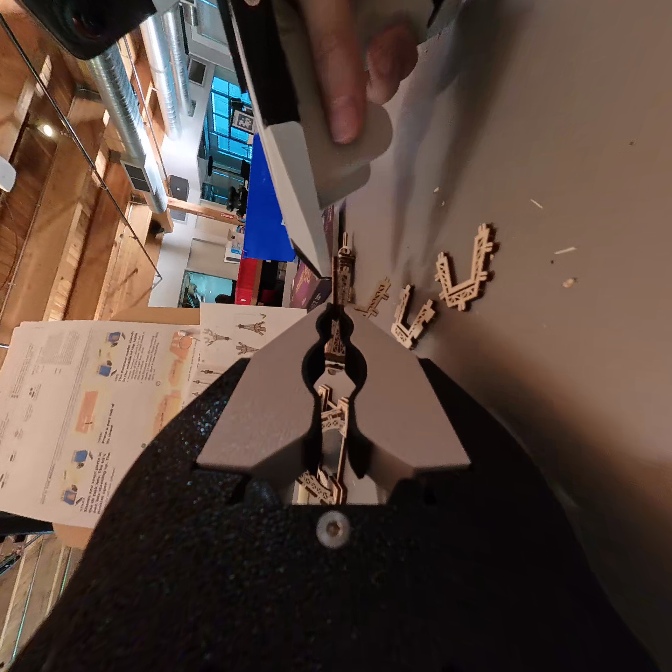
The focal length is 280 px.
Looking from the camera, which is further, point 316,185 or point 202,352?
point 202,352

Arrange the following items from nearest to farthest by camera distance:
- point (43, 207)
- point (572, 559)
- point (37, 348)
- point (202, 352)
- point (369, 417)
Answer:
1. point (572, 559)
2. point (369, 417)
3. point (202, 352)
4. point (37, 348)
5. point (43, 207)

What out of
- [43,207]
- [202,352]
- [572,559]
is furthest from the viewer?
[43,207]

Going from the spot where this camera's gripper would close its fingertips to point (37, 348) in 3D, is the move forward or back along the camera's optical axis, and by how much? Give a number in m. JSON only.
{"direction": "forward", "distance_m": 0.328}

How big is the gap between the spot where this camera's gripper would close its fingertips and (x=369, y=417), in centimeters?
8.6

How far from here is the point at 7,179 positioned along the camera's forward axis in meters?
2.499

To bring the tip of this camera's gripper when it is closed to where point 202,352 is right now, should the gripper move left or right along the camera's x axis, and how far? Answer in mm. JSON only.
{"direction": "left", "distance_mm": 187}

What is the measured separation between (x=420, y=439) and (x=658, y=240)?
0.070 meters

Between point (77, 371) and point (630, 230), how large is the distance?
2.003 ft

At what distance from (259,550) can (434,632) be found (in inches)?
1.11

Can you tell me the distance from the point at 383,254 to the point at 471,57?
0.336 ft

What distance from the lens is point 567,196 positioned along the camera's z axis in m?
0.083

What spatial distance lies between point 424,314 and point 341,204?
0.223 meters

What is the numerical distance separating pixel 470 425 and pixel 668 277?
0.053 metres

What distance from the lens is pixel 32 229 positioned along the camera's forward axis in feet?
11.585

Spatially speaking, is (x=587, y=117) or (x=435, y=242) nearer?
(x=587, y=117)

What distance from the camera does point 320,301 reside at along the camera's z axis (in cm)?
31.8

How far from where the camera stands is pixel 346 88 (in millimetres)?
117

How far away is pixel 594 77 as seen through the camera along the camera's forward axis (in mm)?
81

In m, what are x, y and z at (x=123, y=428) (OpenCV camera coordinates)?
(-0.306, 0.133, 0.405)

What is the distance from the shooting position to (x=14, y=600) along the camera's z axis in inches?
163.66

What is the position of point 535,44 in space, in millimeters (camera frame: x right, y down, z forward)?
(71, -104, 101)

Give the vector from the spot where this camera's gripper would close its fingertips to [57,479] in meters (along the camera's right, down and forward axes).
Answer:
(-0.395, 0.218, 0.248)

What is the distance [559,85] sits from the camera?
3.55 inches

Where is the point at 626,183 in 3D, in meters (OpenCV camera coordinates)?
(0.072, -0.038, 0.070)

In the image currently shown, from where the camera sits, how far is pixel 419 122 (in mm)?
173

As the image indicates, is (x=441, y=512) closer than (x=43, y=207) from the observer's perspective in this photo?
Yes
